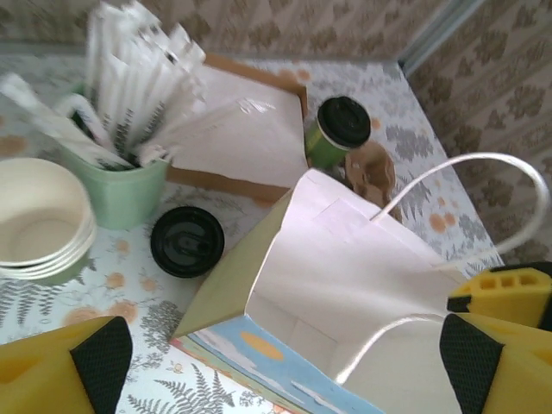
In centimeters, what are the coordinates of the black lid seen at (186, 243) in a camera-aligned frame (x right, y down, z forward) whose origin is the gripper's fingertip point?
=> (-12.1, 1.2, 33.9)
